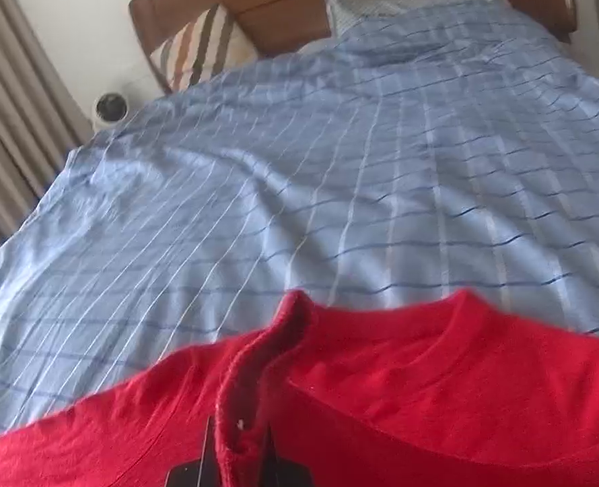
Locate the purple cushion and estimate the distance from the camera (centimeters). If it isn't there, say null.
null

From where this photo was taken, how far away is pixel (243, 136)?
The scene depth at pixel (243, 136) is 83.9 cm.

